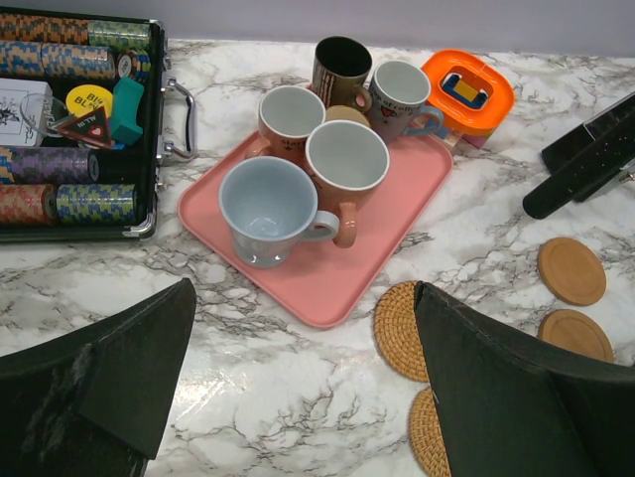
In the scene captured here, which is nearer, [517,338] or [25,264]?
[517,338]

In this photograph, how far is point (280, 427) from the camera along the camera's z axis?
0.355m

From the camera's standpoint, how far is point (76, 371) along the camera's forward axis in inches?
3.09

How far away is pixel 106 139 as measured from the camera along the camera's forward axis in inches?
16.64

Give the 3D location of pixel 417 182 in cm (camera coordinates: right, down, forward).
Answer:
(12.4, -7.8, 49.8)

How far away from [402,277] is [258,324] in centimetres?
16.8

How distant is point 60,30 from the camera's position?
44.7 cm

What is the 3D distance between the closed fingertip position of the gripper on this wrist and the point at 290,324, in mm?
256

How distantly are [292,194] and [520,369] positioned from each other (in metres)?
0.314

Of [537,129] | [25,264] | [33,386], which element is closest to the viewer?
[33,386]

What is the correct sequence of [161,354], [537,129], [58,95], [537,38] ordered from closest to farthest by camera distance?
1. [161,354]
2. [58,95]
3. [537,129]
4. [537,38]

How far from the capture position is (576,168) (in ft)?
1.426

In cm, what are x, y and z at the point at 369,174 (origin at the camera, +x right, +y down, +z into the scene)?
(4.9, -6.8, 38.6)

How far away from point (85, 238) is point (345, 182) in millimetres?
265

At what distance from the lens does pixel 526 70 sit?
0.644 m

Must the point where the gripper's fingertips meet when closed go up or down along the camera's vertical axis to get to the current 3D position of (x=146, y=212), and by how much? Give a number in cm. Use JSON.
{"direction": "up", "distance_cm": 4.9}

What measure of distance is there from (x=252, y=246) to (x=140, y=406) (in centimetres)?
25.1

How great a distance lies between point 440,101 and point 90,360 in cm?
50.0

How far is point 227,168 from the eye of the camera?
1.496 ft

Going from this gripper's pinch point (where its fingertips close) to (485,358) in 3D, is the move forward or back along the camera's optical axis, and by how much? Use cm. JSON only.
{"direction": "back", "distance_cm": 6.2}

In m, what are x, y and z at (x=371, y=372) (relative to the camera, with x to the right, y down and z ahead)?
(0.052, 0.130, 0.390)

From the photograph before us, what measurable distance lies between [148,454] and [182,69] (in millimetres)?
514

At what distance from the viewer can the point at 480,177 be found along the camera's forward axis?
1.724 ft

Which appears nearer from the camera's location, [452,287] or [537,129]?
[452,287]

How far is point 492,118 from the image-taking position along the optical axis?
1.626 ft

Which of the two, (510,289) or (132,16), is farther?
(132,16)

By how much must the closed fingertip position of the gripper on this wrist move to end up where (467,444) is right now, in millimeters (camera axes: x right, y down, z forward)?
(44, 33, -50)
